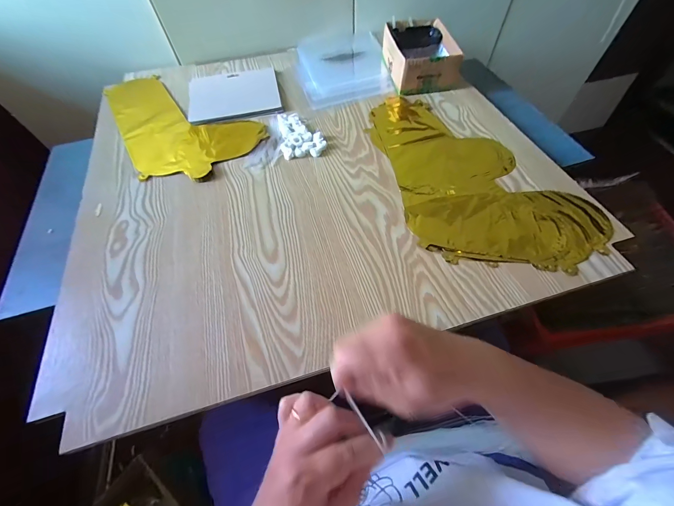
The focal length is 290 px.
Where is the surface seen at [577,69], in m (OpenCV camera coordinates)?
(1.048, -0.799, 1.269)

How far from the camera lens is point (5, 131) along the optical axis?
0.79 m

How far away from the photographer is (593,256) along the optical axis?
402 mm

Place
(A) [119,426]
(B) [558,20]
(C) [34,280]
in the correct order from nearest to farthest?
(A) [119,426] < (C) [34,280] < (B) [558,20]

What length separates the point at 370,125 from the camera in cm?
58.8

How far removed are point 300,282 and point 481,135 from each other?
0.45 metres

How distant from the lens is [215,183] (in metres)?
0.52

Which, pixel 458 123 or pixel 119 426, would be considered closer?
pixel 119 426

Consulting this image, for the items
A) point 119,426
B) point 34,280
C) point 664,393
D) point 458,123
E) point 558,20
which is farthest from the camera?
point 558,20

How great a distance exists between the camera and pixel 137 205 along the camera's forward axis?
0.50 m

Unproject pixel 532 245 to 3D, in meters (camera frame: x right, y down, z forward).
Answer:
(0.276, -0.010, 0.410)

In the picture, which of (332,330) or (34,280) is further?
(34,280)

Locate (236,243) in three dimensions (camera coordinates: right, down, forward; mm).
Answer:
(-153, -15, 443)

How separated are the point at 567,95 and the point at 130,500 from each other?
2.18 meters

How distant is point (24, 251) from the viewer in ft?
1.52

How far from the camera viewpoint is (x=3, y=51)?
70.9cm

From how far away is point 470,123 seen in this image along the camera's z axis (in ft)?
1.90

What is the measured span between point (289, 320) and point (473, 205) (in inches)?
12.95

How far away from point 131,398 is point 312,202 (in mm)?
350

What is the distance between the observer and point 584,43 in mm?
1173

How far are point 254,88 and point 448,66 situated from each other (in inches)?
16.84

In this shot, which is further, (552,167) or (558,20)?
(558,20)

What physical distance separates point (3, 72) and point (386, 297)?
3.624ft
